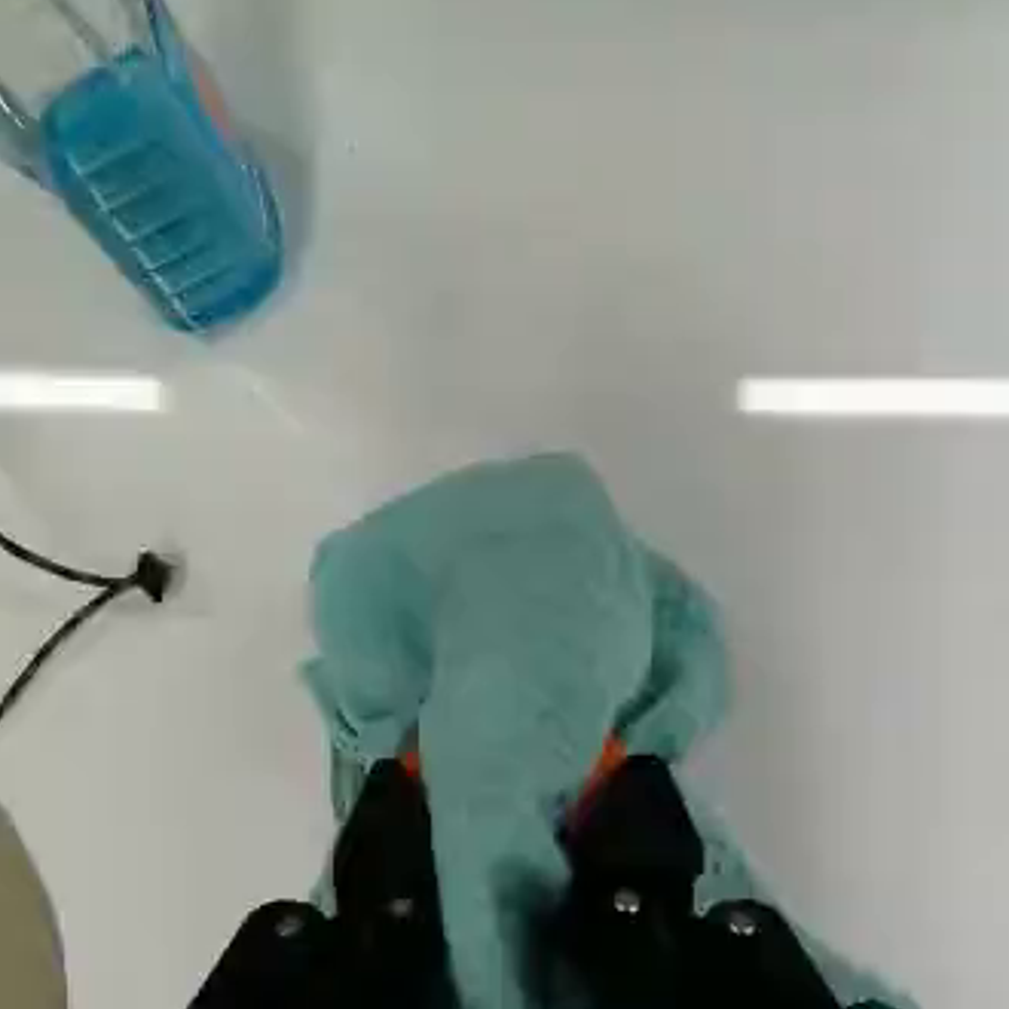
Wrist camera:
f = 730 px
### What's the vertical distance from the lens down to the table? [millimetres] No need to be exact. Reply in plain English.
The lens's height over the table is 286 mm.

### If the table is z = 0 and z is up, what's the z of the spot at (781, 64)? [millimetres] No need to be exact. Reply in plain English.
Measured up from the table, the spot at (781, 64) is at 0 mm.

